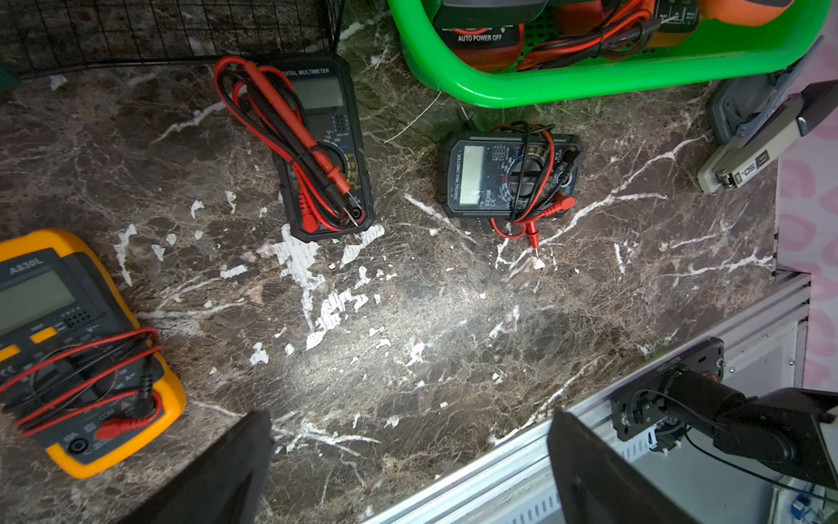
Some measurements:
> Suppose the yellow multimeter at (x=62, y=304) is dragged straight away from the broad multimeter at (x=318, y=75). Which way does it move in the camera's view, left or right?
Left
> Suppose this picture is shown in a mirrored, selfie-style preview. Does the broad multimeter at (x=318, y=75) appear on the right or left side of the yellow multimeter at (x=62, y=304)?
Left
